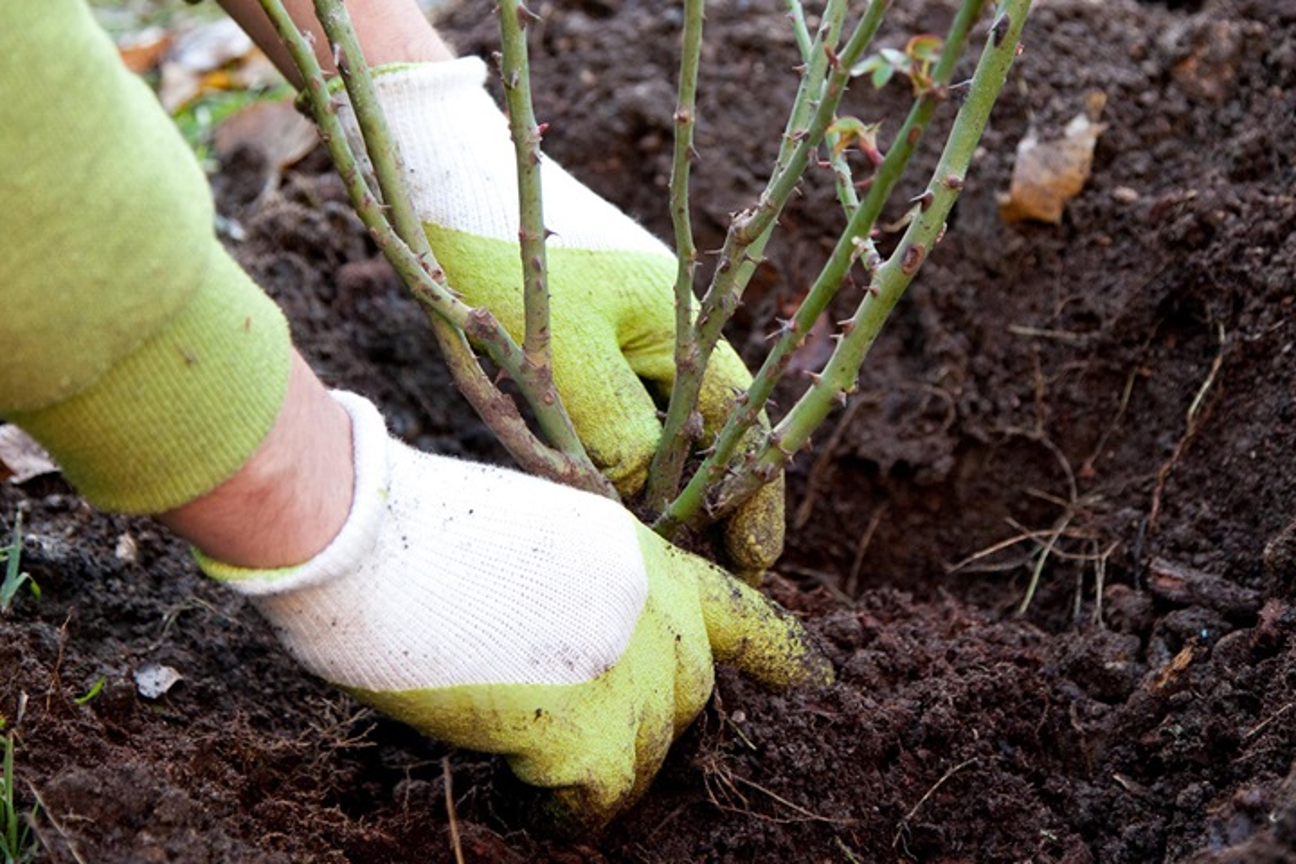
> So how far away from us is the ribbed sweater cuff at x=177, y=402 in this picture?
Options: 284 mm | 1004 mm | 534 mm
534 mm
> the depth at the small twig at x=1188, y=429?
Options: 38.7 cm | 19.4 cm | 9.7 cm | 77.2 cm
77.2 cm
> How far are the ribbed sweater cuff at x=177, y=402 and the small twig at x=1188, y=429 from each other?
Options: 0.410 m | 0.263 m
0.410 m
